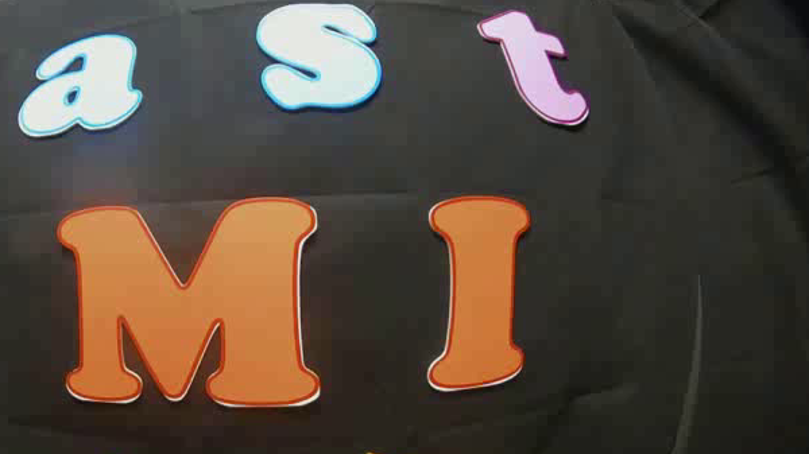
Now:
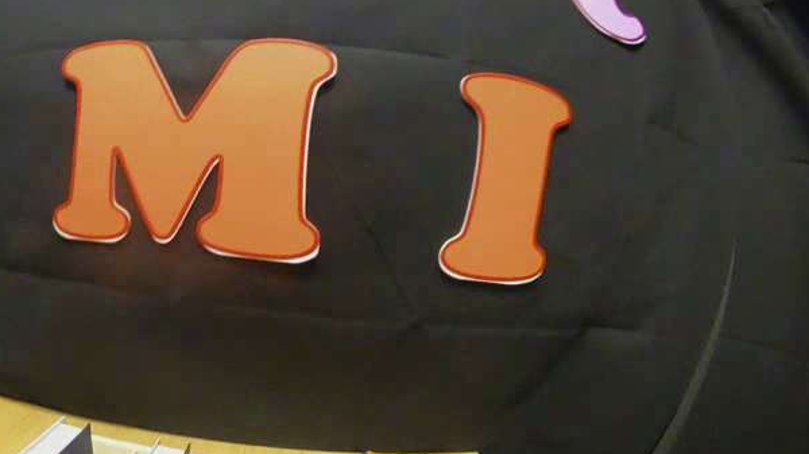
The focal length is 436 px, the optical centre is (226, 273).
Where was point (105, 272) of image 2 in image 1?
[121, 426]
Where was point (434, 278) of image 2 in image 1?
[426, 394]
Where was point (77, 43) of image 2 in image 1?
[68, 206]
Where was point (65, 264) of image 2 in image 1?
[81, 421]
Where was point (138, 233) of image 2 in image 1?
[150, 394]
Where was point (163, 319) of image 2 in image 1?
out of view
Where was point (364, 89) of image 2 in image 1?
[343, 233]
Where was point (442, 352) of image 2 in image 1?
[443, 452]
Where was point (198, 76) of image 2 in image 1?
[190, 241]
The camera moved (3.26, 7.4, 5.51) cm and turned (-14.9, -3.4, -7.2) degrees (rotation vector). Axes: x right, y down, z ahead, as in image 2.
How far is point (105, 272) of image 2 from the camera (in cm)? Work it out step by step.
In image 1: (121, 426)
Lens distortion: too large to triangulate
Depth ≈ 58.3 cm
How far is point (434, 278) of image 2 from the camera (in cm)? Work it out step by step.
In image 1: (426, 394)
Lens distortion: too large to triangulate
Depth ≈ 48.7 cm
